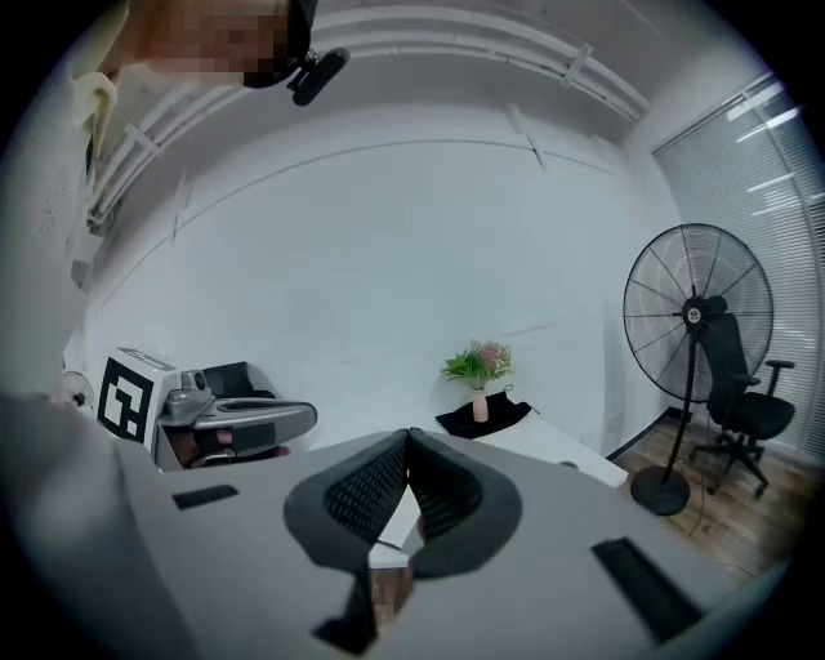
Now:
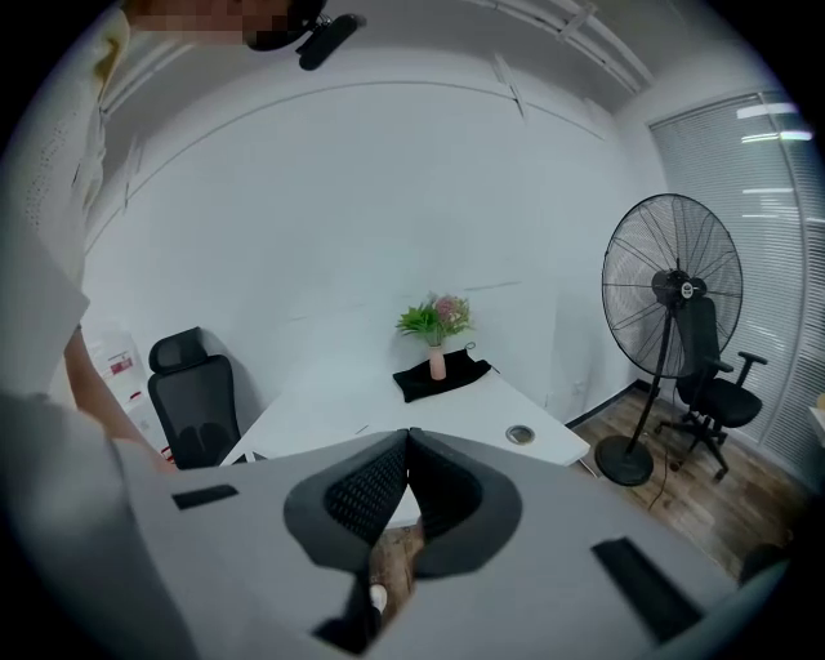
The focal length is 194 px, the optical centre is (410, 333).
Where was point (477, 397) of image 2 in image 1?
[519, 437]
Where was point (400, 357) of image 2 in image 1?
[443, 400]
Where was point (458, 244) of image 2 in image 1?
[495, 293]
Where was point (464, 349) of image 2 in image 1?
[503, 392]
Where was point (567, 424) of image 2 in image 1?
[607, 457]
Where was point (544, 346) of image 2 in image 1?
[578, 384]
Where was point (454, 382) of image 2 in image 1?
[497, 424]
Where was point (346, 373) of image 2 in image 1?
[390, 414]
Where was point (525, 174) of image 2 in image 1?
[549, 223]
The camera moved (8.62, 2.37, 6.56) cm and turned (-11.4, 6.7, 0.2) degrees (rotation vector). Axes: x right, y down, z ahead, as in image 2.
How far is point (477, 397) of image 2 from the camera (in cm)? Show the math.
Match in image 1: (519, 437)
Lens distortion: too large to triangulate
Depth ≈ 55.5 cm
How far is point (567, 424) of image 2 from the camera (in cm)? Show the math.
Match in image 1: (607, 457)
Lens distortion: too large to triangulate
Depth ≈ 109.7 cm
